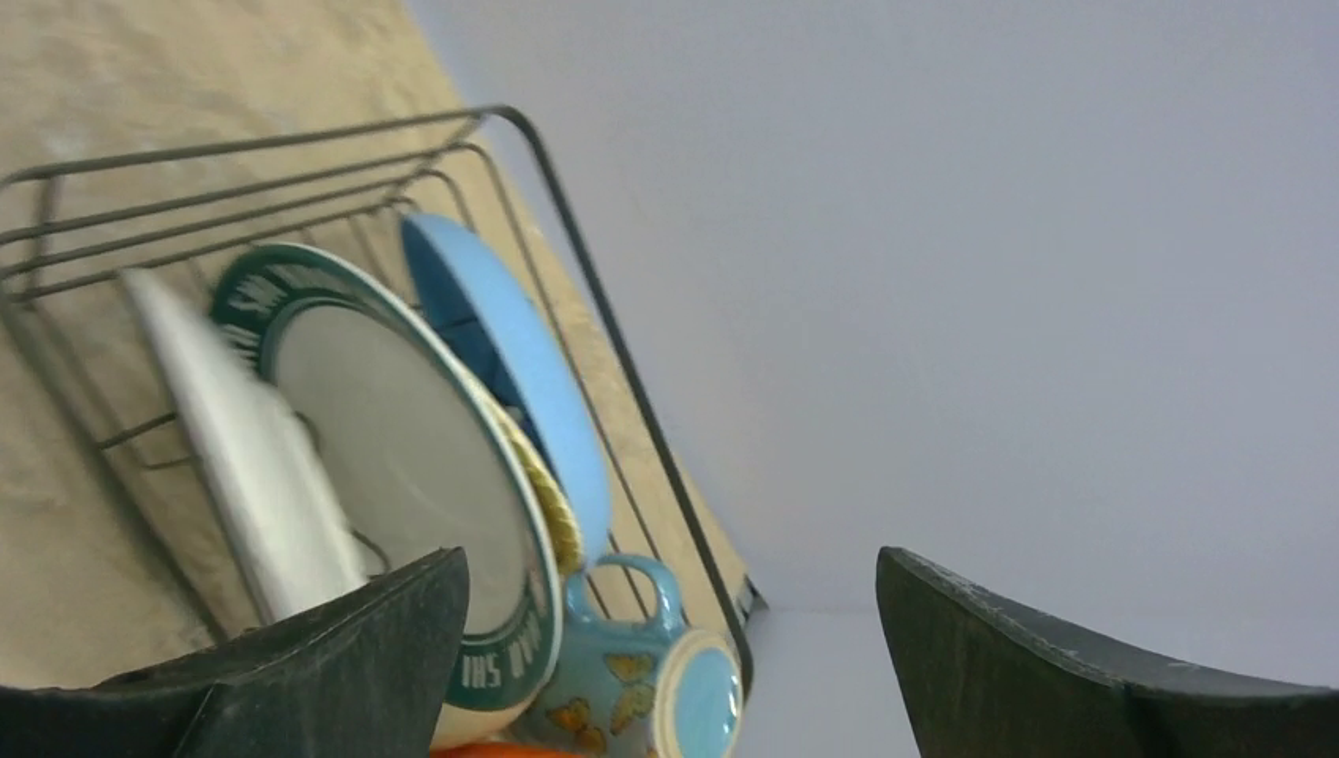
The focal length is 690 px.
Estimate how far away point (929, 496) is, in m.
0.58
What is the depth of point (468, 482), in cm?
25.2
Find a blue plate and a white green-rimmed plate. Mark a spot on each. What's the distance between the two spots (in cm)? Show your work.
Blue plate: at (480, 315), depth ≈ 26.2 cm
White green-rimmed plate: at (322, 330), depth ≈ 25.8 cm
Gap across the image ≈ 6.0 cm
Depth gap = 26.2 − 25.8 = 0.4 cm
Straight-line distance = √(gap across the image² + depth gap²) = √(6.0² + 0.4²) = 6.0 cm
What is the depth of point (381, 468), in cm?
27.6
